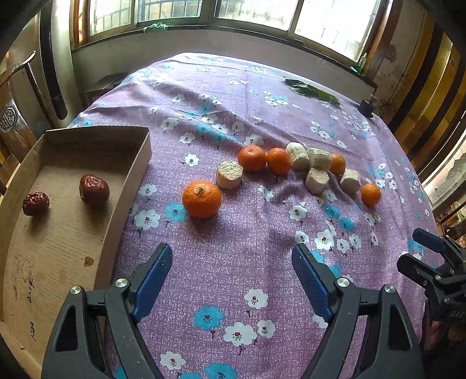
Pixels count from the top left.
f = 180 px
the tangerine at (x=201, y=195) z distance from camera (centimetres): 15.4
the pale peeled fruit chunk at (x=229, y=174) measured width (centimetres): 2.7
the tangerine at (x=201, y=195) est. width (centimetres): 3.6
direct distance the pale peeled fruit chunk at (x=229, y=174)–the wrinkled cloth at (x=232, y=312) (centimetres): 13.5
